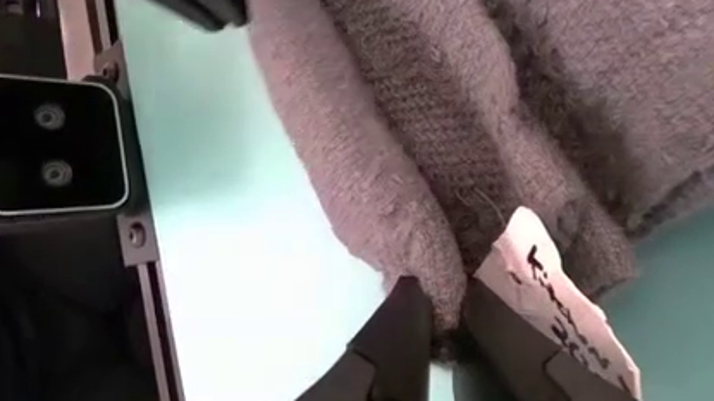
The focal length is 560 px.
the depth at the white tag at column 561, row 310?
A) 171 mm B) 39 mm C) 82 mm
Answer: C
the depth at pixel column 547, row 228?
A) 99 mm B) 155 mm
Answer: A
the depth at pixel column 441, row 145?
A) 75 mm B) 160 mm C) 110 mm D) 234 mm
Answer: C
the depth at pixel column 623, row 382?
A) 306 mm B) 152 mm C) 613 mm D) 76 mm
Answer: D
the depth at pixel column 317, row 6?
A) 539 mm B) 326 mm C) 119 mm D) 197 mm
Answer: C
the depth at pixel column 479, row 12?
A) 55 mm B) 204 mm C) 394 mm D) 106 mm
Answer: D
